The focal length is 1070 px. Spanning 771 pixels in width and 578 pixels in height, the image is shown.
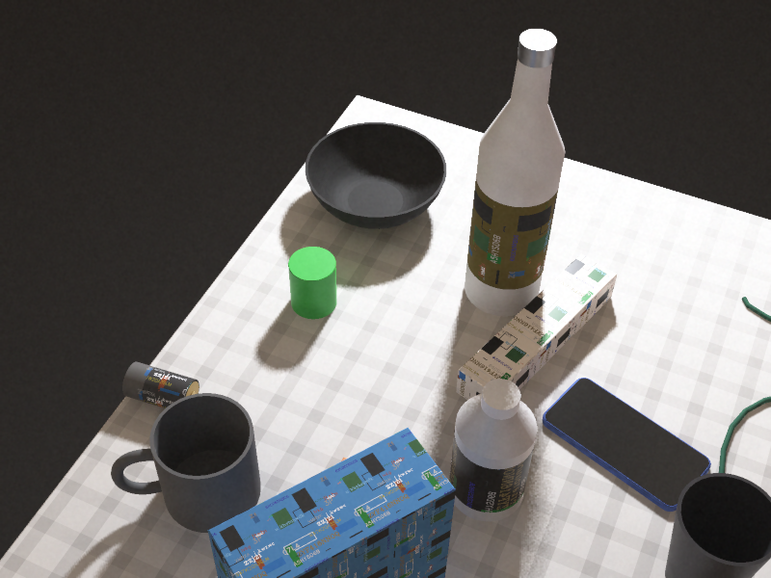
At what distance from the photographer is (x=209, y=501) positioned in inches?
33.99

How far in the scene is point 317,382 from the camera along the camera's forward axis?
1006mm

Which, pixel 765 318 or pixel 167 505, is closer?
pixel 167 505

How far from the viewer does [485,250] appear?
1009 mm

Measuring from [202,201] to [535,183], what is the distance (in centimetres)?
167.6

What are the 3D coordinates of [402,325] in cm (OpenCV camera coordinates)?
(1.7, 3.6, 105.5)

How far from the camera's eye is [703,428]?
97.9cm

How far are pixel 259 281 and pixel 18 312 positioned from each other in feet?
4.441

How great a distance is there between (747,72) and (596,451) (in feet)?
7.217

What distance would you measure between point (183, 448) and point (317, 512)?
0.904 ft

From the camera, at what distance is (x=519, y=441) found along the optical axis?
0.842m

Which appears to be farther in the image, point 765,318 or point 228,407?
point 765,318

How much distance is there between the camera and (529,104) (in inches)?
35.23

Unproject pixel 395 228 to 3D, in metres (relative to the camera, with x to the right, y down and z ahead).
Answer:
(0.011, -0.064, 1.144)

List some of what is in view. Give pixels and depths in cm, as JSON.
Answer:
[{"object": "box", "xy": [540, 328], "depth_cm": 100.9}, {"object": "cylinder", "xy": [312, 282], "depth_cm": 101.7}]

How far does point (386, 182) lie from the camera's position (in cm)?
118.5

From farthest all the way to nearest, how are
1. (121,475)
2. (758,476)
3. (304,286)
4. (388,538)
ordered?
(304,286)
(758,476)
(121,475)
(388,538)

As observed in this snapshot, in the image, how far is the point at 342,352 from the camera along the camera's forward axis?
103.1cm
